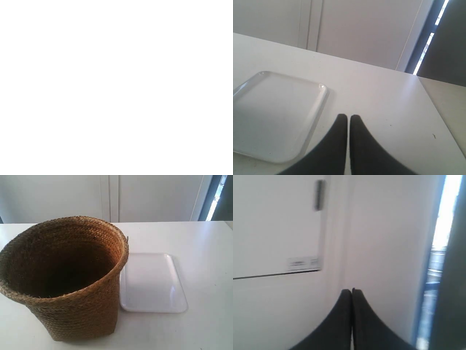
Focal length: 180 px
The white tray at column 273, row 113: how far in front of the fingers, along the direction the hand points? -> Around 237 millimeters.
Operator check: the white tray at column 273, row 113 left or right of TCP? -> Left.
